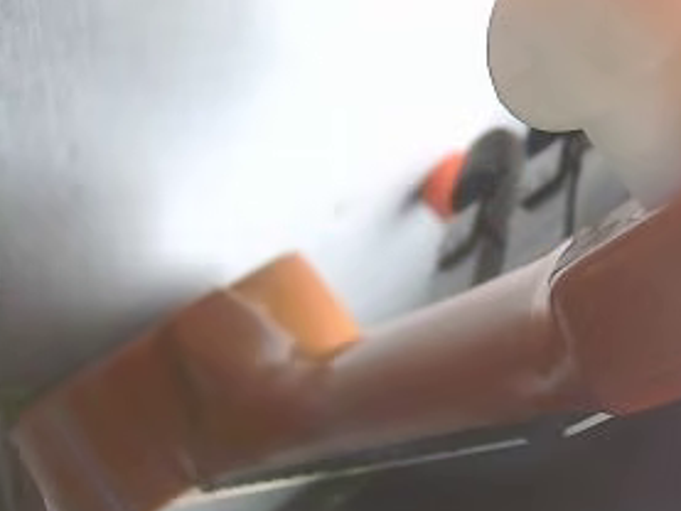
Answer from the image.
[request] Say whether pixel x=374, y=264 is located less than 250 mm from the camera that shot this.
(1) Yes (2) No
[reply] (2)
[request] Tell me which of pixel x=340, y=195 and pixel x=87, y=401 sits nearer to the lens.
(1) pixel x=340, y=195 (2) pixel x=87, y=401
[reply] (2)
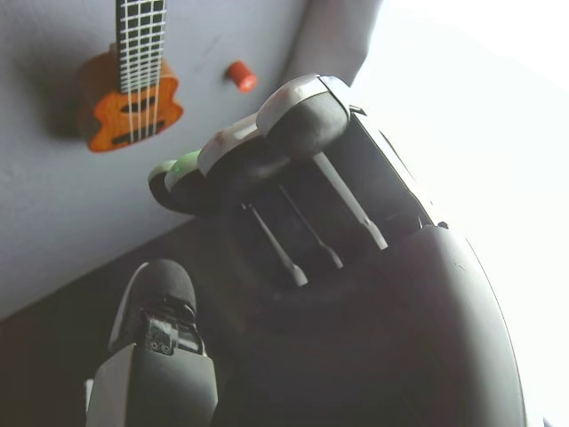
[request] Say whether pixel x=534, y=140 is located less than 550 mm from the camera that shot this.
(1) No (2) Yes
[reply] (2)
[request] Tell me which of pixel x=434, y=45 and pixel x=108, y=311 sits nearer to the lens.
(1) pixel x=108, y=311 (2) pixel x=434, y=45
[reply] (2)
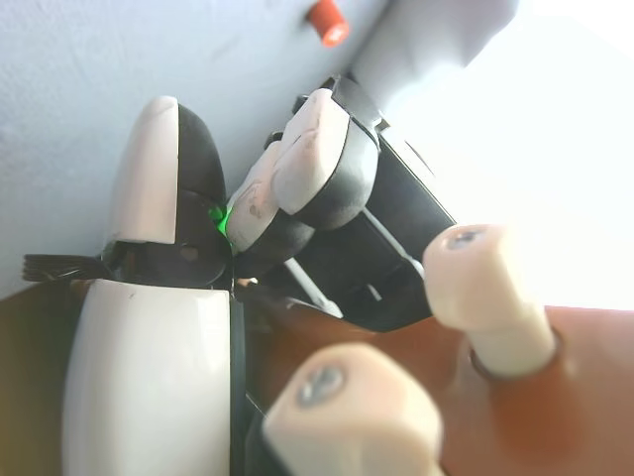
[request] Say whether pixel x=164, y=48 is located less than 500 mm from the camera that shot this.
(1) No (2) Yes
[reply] (2)
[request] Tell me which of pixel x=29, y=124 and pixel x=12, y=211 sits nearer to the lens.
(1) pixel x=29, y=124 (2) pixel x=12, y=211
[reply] (1)
